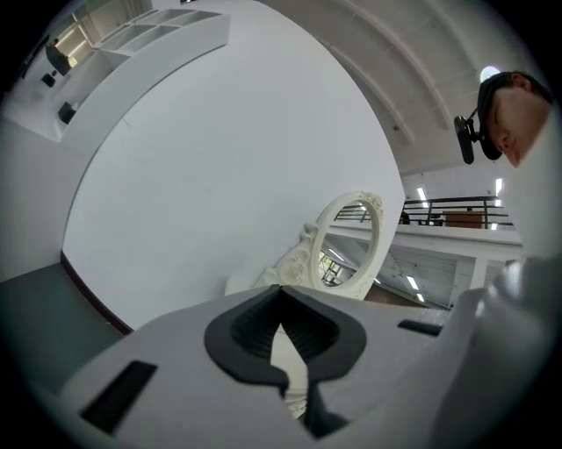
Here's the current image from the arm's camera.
the depth at the spot at pixel <344, 126>?
about 724 mm
What's the distance to the spot at pixel <263, 200> from the camera position?
about 581 mm
Estimate the distance between the camera and the spot at pixel <360, 292>.
about 768 mm
how far the spot at pixel <263, 200> from the spot at pixel <344, 126>
about 759 mm
What's the range from the camera to the spot at pixel <161, 224>?
about 443 mm
